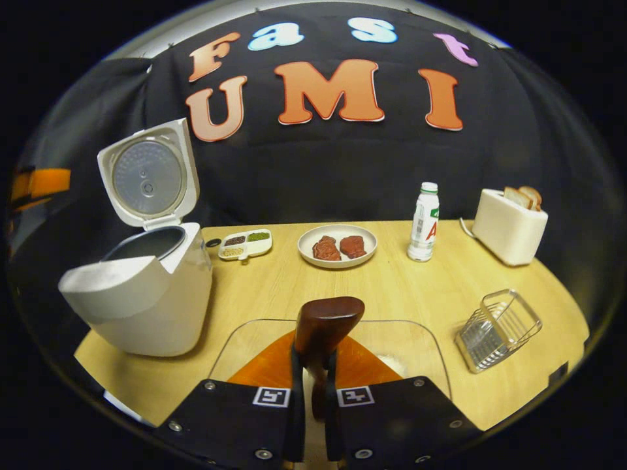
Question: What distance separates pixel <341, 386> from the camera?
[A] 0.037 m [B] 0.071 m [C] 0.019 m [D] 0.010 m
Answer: [B] 0.071 m

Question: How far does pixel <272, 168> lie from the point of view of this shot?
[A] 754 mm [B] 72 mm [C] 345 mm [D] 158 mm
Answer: [A] 754 mm

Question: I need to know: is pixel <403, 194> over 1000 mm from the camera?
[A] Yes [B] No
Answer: [B] No

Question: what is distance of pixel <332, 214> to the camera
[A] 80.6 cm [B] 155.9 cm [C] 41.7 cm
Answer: [A] 80.6 cm

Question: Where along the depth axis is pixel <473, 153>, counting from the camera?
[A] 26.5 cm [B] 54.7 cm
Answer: [B] 54.7 cm

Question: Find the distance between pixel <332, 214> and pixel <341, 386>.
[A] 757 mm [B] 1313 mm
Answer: [A] 757 mm

